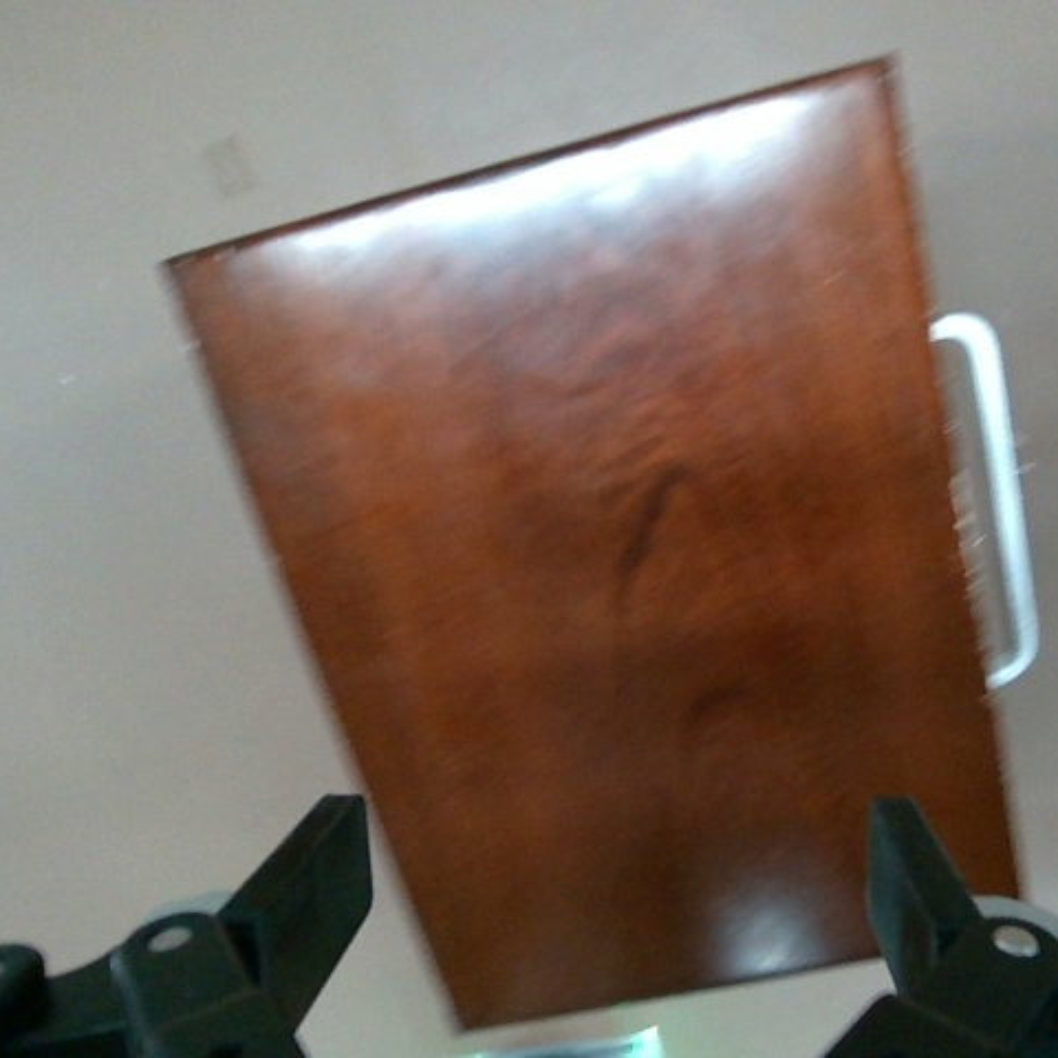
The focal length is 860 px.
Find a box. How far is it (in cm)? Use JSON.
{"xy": [609, 552], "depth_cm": 31.9}
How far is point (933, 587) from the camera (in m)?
0.32
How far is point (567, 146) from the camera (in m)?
0.28
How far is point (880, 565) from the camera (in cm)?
31.7
